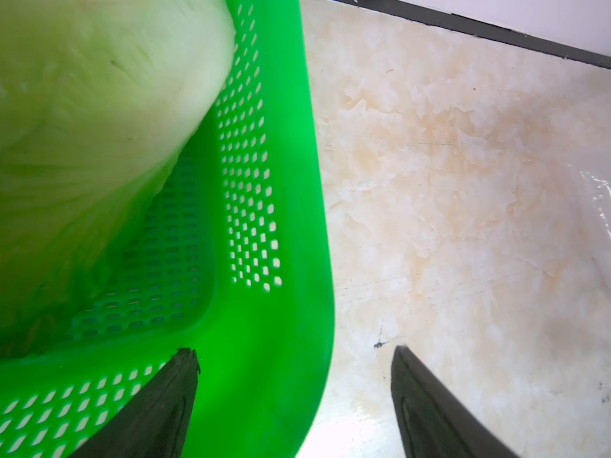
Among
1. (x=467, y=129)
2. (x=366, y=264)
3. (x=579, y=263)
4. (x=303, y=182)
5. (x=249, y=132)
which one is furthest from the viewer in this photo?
(x=579, y=263)

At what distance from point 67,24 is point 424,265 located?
26.6 centimetres

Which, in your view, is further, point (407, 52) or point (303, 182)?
point (407, 52)

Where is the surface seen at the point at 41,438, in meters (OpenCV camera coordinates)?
(-0.124, 0.092, 0.118)

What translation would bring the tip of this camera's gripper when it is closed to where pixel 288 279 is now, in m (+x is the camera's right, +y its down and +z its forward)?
(-0.001, -0.028, 0.009)

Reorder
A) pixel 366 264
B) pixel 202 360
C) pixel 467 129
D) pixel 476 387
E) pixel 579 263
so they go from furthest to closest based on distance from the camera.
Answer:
pixel 579 263
pixel 467 129
pixel 476 387
pixel 366 264
pixel 202 360

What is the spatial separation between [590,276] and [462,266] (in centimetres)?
21.7

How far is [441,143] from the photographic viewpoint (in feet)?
0.87

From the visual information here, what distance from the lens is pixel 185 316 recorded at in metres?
0.16

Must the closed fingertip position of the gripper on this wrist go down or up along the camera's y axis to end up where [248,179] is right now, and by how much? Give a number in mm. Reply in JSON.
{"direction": "up", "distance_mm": 70}

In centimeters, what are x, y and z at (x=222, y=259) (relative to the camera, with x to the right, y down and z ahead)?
(-5.3, 1.8, 16.1)

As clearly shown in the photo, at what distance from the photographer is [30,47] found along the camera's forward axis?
6.9 cm

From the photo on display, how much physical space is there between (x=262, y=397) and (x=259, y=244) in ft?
0.19

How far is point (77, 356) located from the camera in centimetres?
13.8

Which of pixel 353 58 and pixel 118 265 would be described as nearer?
pixel 118 265

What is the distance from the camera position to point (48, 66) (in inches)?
2.85

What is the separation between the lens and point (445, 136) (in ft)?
0.88

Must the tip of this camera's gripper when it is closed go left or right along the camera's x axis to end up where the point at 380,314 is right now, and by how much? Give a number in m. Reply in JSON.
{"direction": "right", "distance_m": 0.068}

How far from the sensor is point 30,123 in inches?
2.92

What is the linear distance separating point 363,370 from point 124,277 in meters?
0.18

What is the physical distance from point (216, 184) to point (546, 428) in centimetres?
39.3

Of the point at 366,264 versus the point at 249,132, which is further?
the point at 366,264

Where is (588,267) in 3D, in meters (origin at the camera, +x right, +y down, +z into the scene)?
(0.352, 0.045, 0.342)

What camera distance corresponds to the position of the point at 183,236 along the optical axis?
162 millimetres

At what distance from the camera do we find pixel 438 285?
0.25 metres

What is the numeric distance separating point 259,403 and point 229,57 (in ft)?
0.46

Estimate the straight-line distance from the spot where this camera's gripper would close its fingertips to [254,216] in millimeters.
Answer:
65
